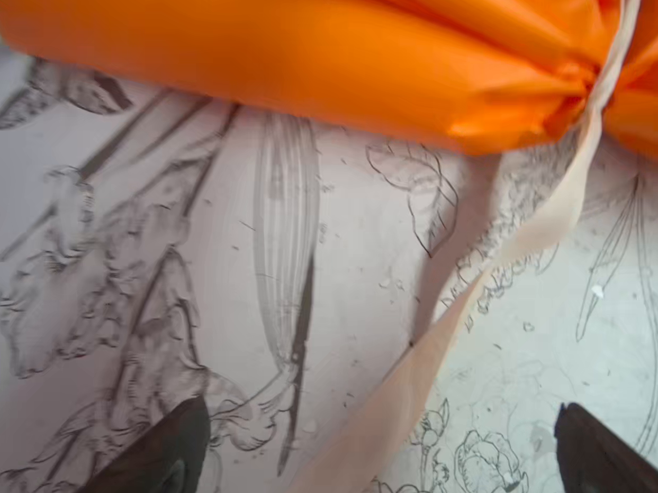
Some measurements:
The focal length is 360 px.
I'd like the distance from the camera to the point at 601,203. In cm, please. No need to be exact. About 16 centimeters from the camera.
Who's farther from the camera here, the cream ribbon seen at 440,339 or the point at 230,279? That's the point at 230,279.
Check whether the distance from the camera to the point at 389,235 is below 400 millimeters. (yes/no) yes
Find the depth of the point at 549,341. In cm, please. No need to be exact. Roughly 16 centimeters from the viewpoint.
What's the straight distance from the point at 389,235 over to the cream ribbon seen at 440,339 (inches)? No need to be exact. About 2 inches, straight-line.
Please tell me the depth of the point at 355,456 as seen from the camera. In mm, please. I'd say 170 millimeters.
